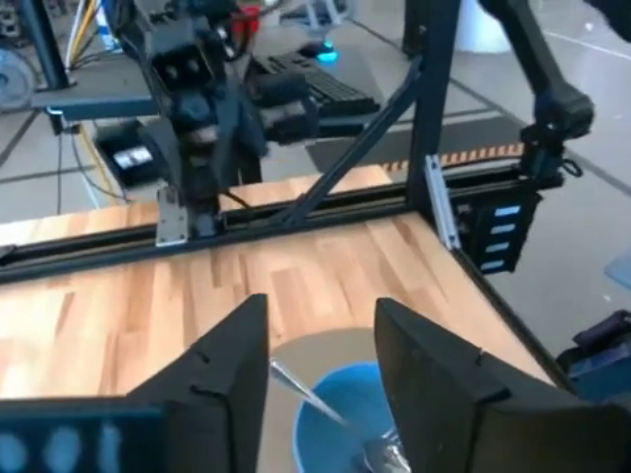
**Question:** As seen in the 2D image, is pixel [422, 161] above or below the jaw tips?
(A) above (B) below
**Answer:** (A)

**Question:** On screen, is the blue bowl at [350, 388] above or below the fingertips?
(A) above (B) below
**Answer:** (B)

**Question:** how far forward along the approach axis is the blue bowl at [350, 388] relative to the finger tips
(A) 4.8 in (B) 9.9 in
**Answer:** (B)

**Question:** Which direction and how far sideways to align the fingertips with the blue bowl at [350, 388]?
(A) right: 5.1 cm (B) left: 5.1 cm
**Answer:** (A)

